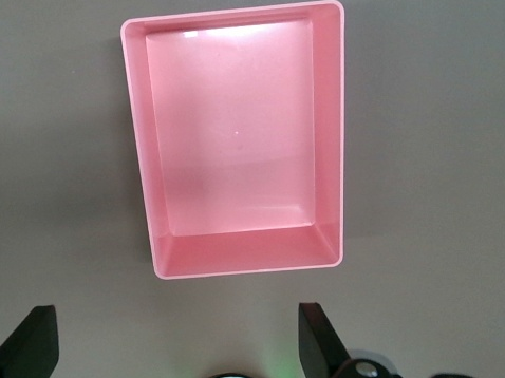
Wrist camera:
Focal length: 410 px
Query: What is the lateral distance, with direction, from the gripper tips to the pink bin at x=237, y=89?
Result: right by 2.3 inches
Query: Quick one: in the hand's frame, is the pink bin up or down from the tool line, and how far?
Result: up by 4.4 inches
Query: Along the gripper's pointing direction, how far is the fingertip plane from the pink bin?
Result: 15.9 inches
